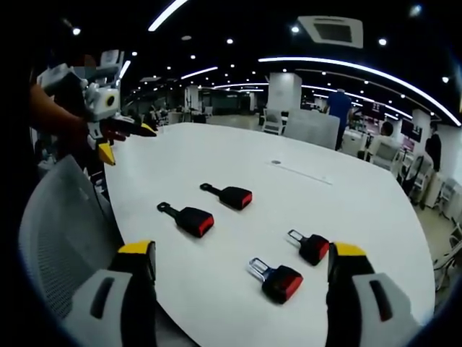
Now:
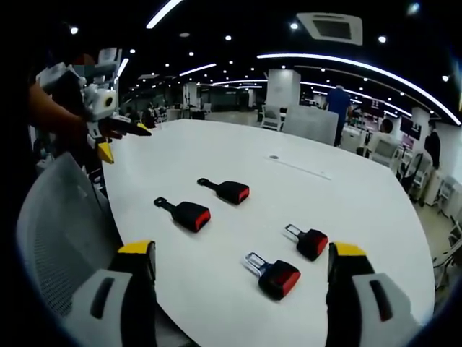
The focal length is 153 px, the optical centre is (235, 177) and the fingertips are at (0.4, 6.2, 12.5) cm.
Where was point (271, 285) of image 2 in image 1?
[275, 290]
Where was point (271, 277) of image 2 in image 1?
[274, 282]
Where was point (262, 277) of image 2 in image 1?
[265, 282]
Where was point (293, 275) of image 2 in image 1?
[296, 280]
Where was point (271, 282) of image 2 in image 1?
[275, 287]
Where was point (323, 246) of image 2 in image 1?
[325, 251]
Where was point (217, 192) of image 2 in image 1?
[220, 198]
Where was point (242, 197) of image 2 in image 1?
[245, 203]
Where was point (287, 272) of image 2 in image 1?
[290, 277]
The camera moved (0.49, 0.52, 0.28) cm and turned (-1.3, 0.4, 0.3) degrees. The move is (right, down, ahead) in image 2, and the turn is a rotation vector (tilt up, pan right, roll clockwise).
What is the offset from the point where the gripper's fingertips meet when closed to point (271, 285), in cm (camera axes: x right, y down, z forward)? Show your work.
In image 1: (275, 290)
Lens distortion: too large to triangulate
Estimated depth ≈ 15.9 cm
Right of the camera ≈ 4.7 cm
Down from the camera ≈ 14.2 cm
Offset = (right, down, depth) − fingertips = (4.7, 14.2, 15.9) − (0.4, 6.2, 12.5) = (4.3, 8.0, 3.4) cm
Would closing now pinch that exact spot? no
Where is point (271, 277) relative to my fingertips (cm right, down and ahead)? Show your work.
In image 1: (274, 282)
Lens distortion: too large to triangulate
Estimated depth ≈ 16.8 cm
Right of the camera ≈ 4.7 cm
Down from the camera ≈ 13.4 cm
Offset = (right, down, depth) − fingertips = (4.7, 13.4, 16.8) − (0.4, 6.2, 12.5) = (4.3, 7.2, 4.3) cm
Would closing now pinch that exact spot? no
